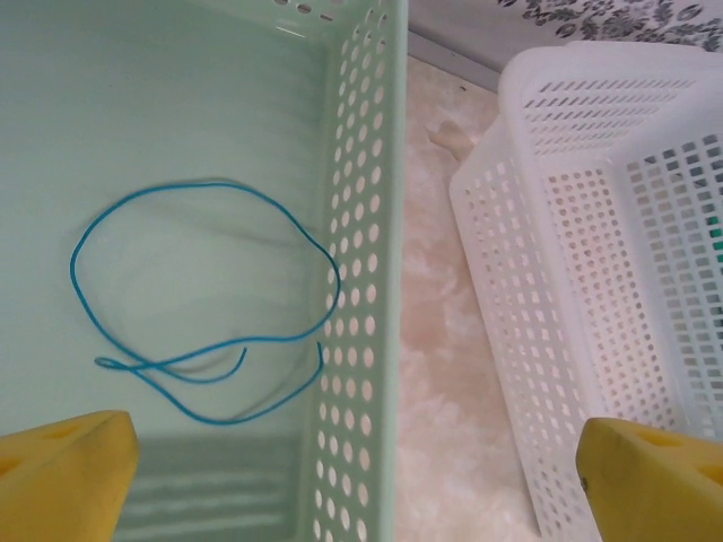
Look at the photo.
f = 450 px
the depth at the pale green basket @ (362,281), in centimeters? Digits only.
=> 21.8
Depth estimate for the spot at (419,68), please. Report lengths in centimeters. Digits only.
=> 33.1
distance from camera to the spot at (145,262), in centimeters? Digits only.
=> 23.0
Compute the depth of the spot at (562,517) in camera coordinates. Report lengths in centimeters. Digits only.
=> 27.1
